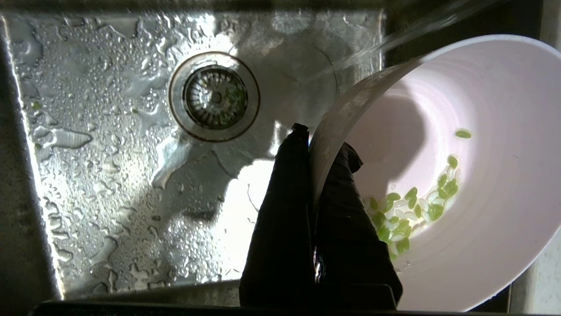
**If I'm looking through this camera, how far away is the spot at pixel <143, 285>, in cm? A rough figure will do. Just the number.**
41

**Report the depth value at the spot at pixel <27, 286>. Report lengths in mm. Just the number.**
361

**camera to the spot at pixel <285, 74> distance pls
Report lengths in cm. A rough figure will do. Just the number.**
38

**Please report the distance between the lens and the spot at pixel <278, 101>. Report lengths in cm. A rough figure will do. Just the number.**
39

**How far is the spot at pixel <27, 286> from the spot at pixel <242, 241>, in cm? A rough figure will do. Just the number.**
27

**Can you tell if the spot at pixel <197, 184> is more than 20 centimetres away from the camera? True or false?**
true

